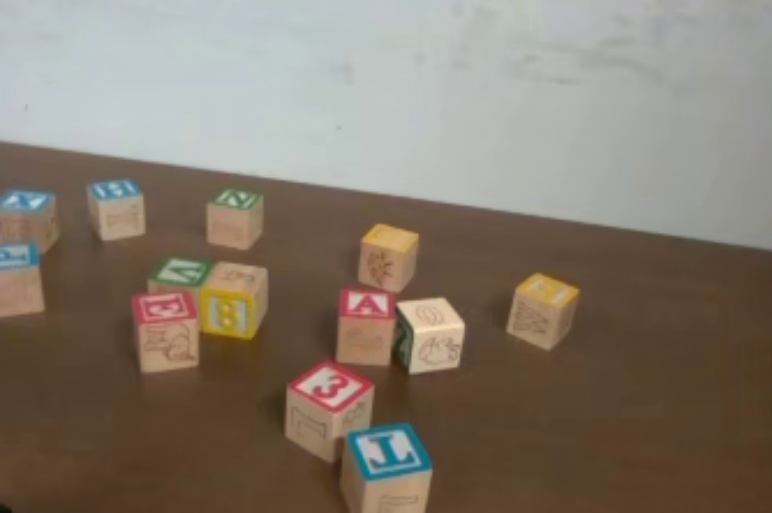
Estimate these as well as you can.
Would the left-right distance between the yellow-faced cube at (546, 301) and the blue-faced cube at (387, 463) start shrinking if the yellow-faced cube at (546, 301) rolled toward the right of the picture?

No.

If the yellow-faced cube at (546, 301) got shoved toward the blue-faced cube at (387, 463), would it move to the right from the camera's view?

No.

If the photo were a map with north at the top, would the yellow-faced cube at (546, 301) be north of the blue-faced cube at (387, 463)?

Yes.

